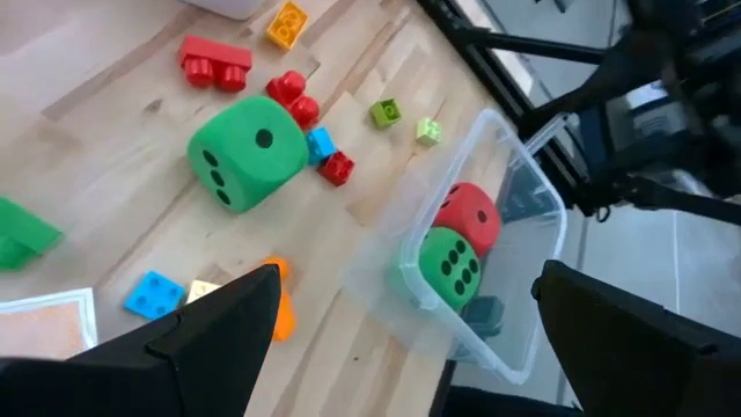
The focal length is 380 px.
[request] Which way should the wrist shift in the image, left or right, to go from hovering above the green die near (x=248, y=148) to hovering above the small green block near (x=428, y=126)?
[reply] right
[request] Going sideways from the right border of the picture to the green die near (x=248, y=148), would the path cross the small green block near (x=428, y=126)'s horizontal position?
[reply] yes
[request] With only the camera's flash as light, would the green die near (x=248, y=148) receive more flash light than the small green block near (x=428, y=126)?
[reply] yes
